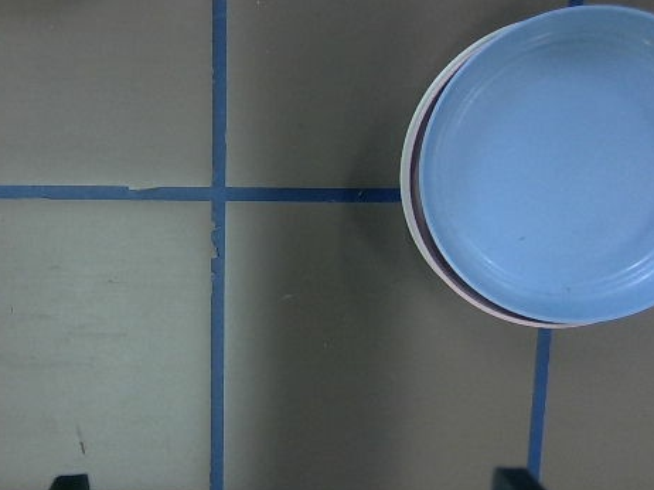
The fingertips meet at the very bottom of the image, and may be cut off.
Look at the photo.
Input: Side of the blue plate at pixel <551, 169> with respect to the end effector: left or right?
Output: right
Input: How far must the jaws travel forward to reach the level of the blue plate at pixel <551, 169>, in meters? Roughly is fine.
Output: 0.31
